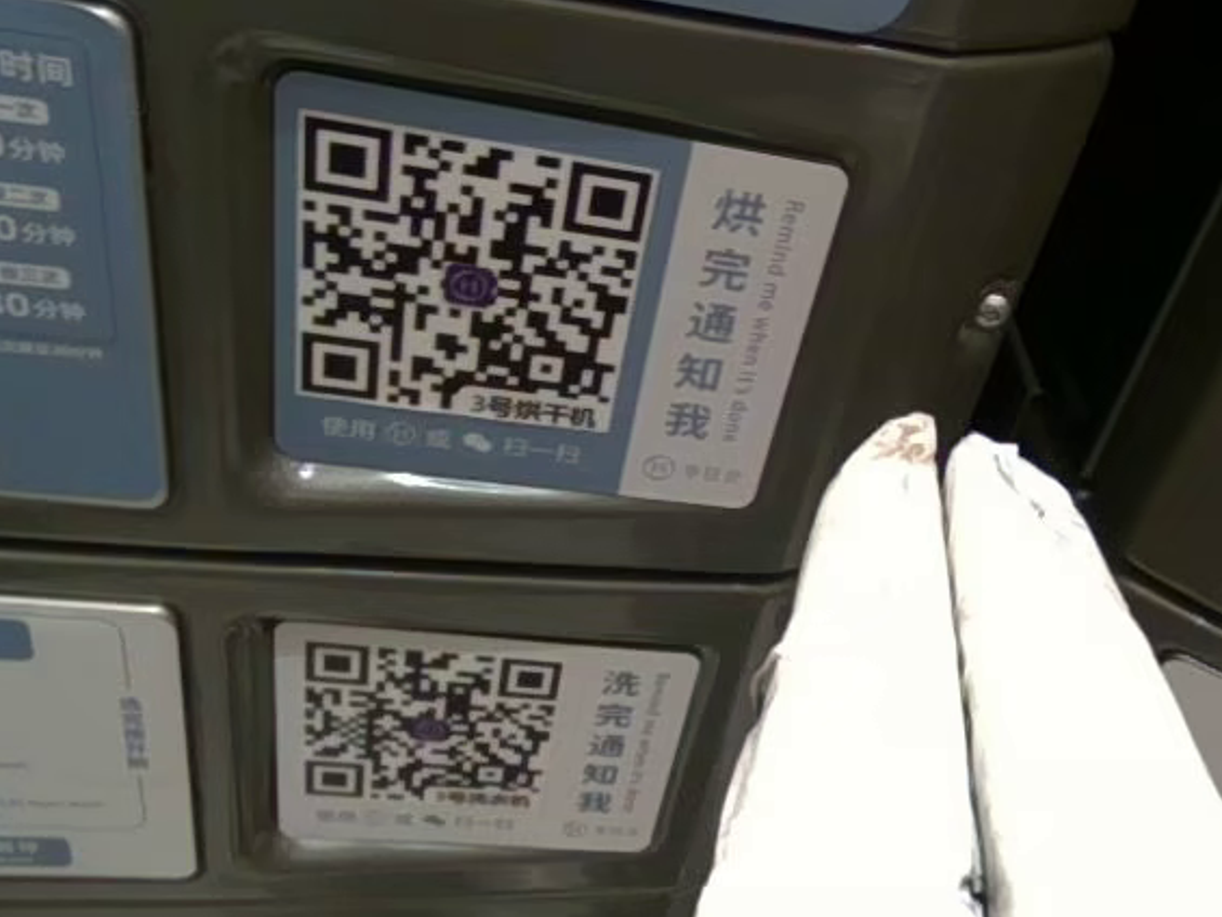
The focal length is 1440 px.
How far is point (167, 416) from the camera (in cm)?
27.3
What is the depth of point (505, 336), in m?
0.274
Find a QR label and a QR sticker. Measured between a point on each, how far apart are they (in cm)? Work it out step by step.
QR label: at (468, 738), depth ≈ 36.0 cm
QR sticker: at (468, 236), depth ≈ 25.7 cm
Offset across the image ≈ 10.4 cm
Depth offset = 36.0 - 25.7 = 10.3 cm
Straight-line distance = √(offset across the image² + depth offset²) = √(10.4² + 10.3²) = 14.6 cm
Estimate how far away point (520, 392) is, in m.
0.284
